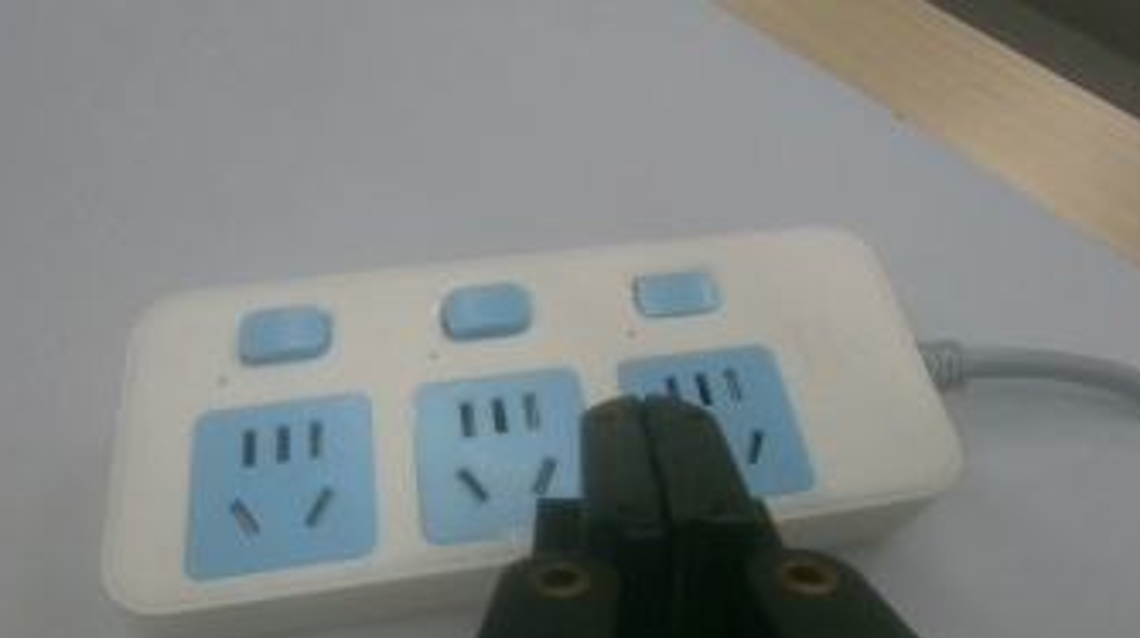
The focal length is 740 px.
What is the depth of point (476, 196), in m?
0.219
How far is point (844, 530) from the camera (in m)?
0.160
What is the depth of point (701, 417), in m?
0.104
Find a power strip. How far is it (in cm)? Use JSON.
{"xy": [353, 407], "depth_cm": 14.9}
